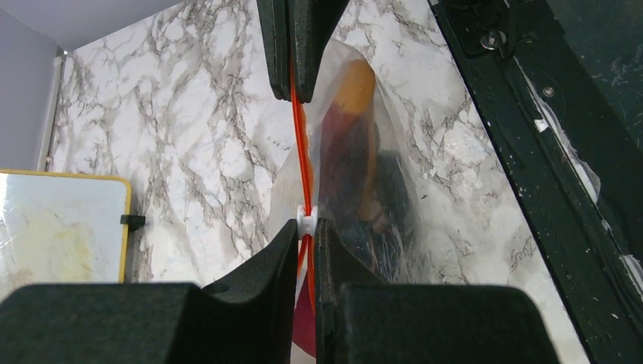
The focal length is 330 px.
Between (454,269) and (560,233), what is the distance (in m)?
0.112

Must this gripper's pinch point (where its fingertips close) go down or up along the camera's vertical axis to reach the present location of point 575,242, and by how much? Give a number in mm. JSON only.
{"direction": "down", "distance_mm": 38}

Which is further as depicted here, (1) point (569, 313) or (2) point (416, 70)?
(2) point (416, 70)

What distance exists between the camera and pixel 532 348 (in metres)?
0.030

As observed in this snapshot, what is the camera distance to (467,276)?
13.54 inches

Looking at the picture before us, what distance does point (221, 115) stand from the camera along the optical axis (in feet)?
1.685

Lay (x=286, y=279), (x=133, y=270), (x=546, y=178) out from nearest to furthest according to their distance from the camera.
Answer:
(x=286, y=279) < (x=546, y=178) < (x=133, y=270)

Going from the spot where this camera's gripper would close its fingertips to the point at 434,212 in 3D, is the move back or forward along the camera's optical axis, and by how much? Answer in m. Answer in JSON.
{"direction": "forward", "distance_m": 0.226}

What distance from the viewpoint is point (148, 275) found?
45.4 centimetres

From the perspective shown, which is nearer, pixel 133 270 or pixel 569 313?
pixel 569 313

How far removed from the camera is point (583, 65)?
38.0 centimetres

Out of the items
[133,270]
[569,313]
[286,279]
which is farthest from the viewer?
[133,270]

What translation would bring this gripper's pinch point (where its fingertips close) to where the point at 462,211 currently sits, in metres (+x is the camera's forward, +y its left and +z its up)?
(0.217, -0.162, -0.010)

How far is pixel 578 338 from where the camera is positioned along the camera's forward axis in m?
0.303

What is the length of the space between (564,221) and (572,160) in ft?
0.226

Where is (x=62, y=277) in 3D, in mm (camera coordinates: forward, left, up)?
(405, 327, -114)

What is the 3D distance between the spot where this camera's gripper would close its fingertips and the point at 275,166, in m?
0.315

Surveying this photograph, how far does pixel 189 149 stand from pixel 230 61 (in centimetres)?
16.5

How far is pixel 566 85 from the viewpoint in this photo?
0.377 m

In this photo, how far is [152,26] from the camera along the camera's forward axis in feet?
2.108

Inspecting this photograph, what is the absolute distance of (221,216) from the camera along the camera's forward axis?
1.486 ft

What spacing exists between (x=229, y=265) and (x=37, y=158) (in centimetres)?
48.6

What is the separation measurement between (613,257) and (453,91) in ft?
0.803

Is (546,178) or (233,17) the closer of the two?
(546,178)

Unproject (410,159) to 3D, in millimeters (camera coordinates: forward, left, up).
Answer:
(403, -105, 33)

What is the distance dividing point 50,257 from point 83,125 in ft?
0.978

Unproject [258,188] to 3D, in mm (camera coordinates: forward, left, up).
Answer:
(451, 90, -3)
